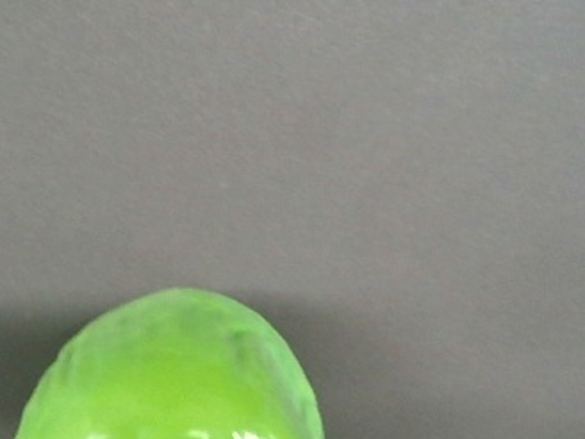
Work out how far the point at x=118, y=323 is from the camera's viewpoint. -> By my estimate, the point at x=118, y=323 is 14.2 cm from the camera.
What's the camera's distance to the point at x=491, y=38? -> The distance between the camera and the point at x=491, y=38 comes out to 18.3 cm.
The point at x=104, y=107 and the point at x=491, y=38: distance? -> As the crow flies, the point at x=104, y=107 to the point at x=491, y=38 is 10.1 cm.
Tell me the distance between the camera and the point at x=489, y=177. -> The camera sees the point at x=489, y=177 at a depth of 18.9 cm.
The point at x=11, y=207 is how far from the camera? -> The camera depth at the point at x=11, y=207 is 17.2 cm.
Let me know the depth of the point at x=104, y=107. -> By my estimate, the point at x=104, y=107 is 17.2 cm from the camera.
